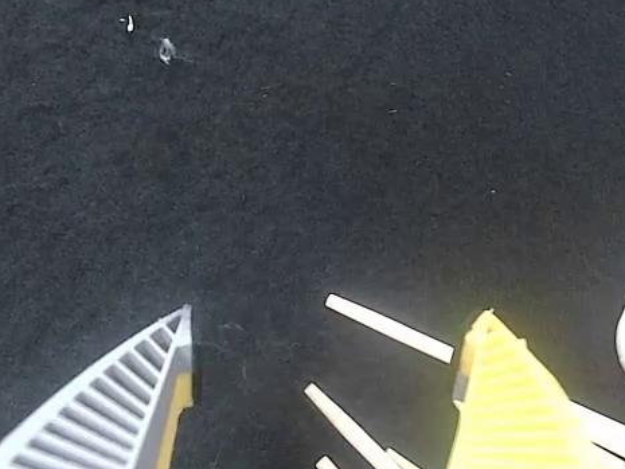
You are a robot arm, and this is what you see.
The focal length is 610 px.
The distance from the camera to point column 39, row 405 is 176 mm.
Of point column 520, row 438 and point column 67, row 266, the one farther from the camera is point column 67, row 266.
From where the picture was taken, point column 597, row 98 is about 270 mm away.
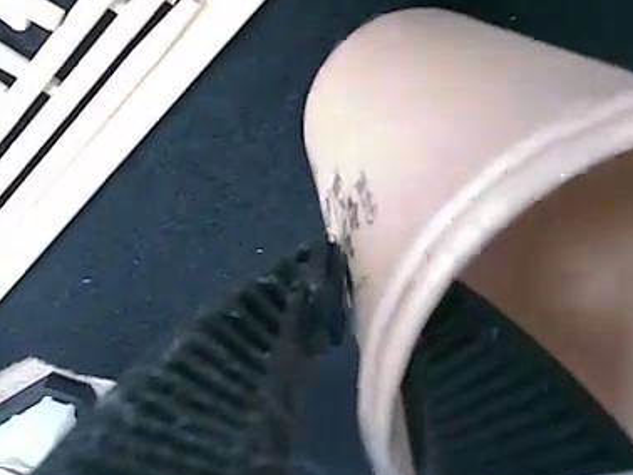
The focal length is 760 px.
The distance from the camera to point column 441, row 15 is 164 mm.
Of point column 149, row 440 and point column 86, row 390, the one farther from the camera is point column 86, row 390.
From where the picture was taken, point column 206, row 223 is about 217 mm away.
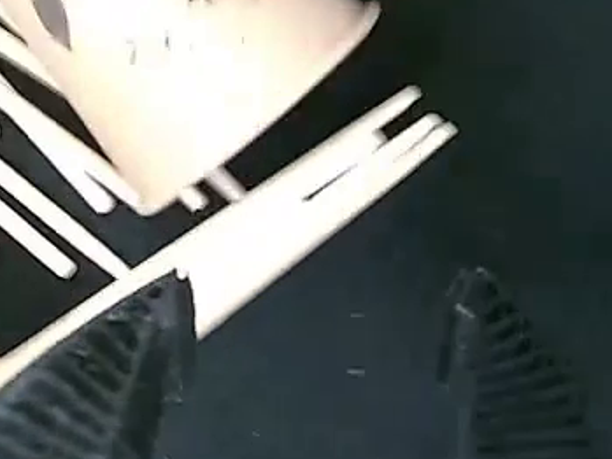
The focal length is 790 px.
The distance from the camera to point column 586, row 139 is 244 mm.
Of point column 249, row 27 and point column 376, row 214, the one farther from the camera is point column 376, row 214.
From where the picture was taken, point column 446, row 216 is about 242 mm away.
